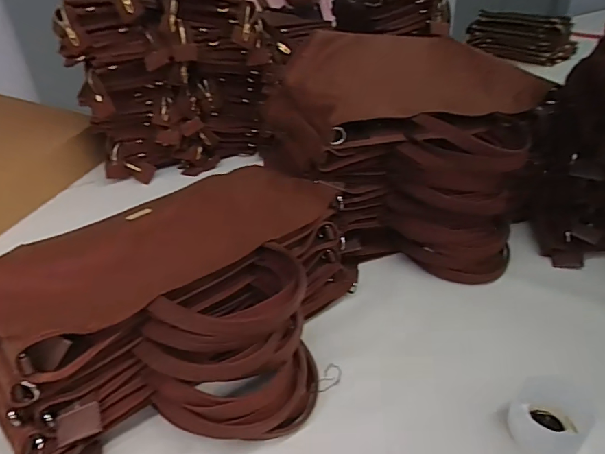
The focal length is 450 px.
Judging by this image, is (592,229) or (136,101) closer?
(592,229)

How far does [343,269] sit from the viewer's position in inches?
21.75

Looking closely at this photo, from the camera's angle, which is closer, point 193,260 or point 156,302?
point 156,302

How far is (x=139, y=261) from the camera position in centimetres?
47.2

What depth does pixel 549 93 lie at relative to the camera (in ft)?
2.027

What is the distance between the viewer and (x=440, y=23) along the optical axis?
2.893 ft

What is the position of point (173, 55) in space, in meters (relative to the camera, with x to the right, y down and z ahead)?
(-0.216, -0.285, 0.751)

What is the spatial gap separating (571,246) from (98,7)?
30.69 inches

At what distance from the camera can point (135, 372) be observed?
1.374 feet

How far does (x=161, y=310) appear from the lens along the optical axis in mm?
399

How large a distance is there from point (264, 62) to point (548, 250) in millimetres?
562

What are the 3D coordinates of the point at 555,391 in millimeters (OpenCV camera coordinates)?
(224, 146, 400)

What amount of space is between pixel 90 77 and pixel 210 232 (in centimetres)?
46.0

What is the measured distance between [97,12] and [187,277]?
0.529 meters

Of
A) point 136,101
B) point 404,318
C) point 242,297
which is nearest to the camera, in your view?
point 242,297

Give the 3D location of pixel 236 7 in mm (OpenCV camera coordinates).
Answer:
(-110, -370, 759)

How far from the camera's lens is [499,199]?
538mm

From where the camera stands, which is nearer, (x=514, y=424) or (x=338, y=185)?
(x=514, y=424)

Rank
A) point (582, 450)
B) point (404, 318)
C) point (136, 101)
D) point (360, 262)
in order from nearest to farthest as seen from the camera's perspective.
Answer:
point (582, 450)
point (404, 318)
point (360, 262)
point (136, 101)

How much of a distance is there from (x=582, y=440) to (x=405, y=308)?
227 mm

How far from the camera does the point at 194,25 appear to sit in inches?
30.55

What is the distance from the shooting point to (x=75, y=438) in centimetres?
37.9

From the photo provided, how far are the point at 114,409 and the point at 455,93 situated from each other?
0.529m
